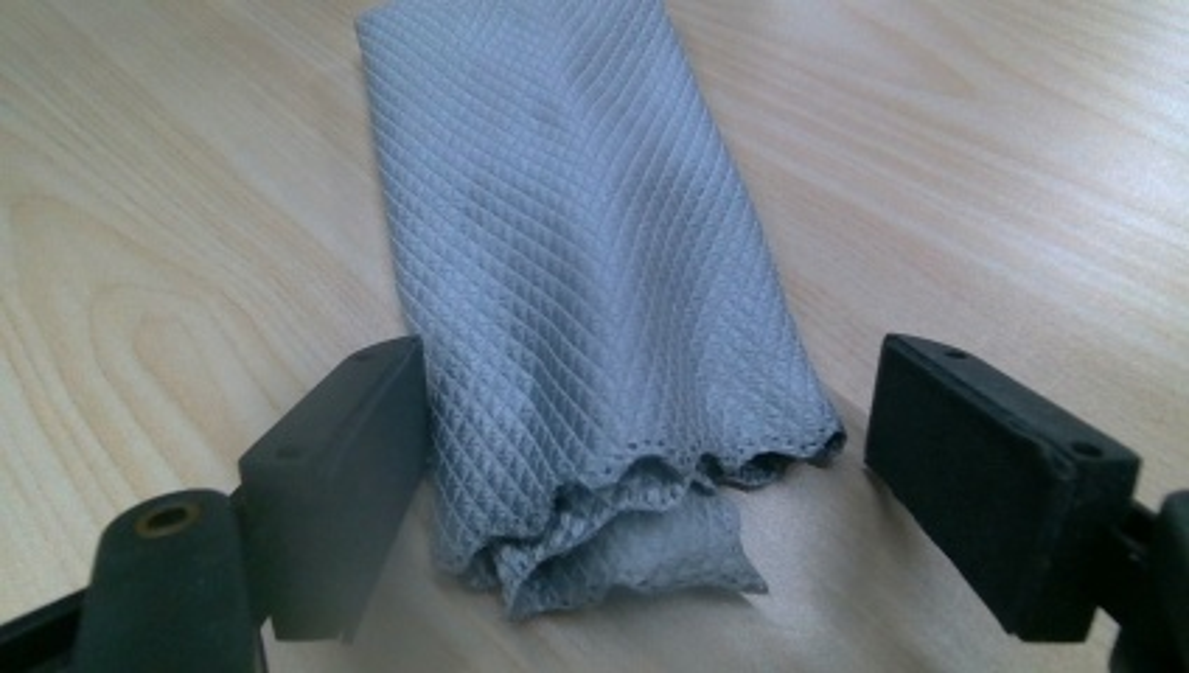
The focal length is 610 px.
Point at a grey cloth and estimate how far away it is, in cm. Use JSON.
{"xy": [626, 391], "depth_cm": 8.4}
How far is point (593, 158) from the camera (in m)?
0.111
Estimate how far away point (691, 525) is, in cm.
8.7
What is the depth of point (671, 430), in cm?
8.3
